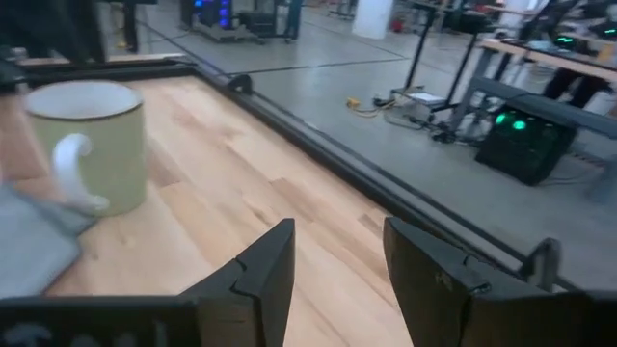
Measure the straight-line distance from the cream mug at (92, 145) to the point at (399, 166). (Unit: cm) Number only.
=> 217.9
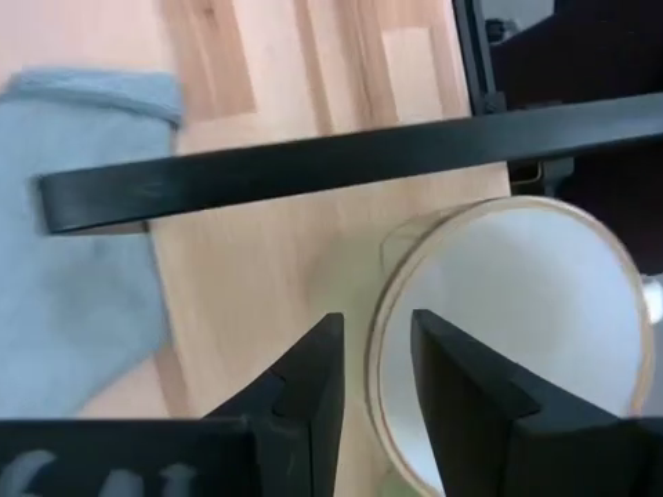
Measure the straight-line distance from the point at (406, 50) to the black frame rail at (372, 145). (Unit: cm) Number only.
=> 23.1
